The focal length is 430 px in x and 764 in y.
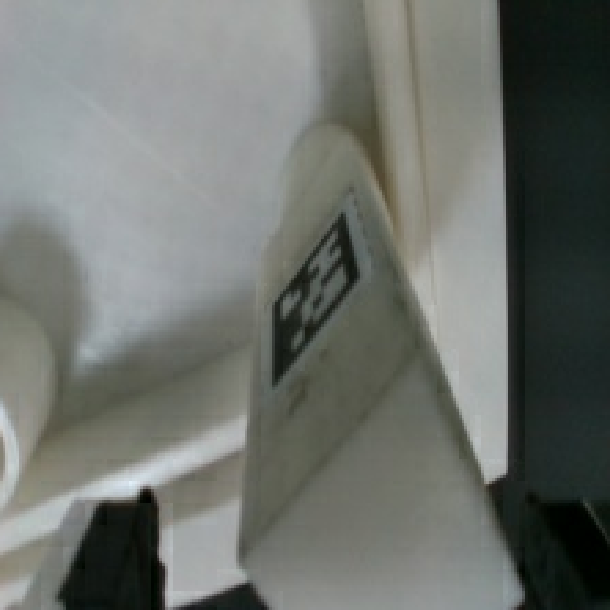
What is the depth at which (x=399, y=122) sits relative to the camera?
0.113 meters

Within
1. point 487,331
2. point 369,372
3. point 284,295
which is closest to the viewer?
point 369,372

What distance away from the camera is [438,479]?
0.207 feet

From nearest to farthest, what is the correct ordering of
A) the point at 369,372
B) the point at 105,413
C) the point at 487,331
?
1. the point at 369,372
2. the point at 487,331
3. the point at 105,413

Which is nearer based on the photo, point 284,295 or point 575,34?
point 284,295

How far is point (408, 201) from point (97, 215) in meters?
0.098

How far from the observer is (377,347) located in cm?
6.6

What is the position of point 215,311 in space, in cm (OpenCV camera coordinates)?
(-3.1, 0.1, 15.2)

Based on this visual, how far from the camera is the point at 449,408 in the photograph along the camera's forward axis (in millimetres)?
63

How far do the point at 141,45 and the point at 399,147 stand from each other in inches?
3.06

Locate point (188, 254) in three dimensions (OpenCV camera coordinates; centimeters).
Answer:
(-3.9, -1.0, 14.6)

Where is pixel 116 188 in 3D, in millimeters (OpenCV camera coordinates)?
(-60, -21, 140)

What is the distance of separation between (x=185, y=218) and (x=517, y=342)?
124 mm

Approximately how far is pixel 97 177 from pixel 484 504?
0.125 meters

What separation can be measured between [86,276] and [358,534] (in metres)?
0.117

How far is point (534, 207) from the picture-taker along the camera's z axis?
150mm

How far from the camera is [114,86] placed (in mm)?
132

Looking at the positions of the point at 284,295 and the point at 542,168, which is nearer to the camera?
the point at 284,295

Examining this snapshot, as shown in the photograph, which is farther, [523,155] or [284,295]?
[523,155]

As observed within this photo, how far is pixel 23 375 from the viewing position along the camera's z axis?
5.42 inches

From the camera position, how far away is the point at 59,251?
14.4 centimetres

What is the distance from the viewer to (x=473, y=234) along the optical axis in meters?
0.119

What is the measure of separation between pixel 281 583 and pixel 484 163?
8.3 centimetres
